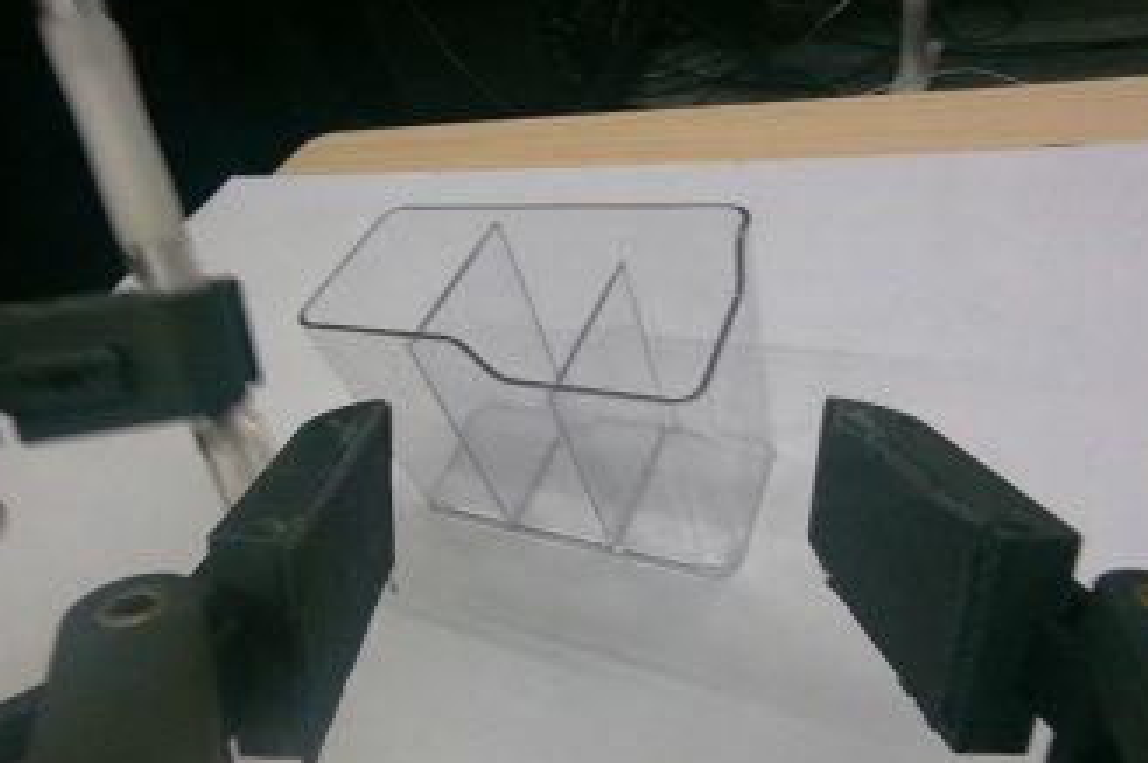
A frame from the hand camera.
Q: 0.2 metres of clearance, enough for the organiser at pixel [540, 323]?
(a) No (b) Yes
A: (b)
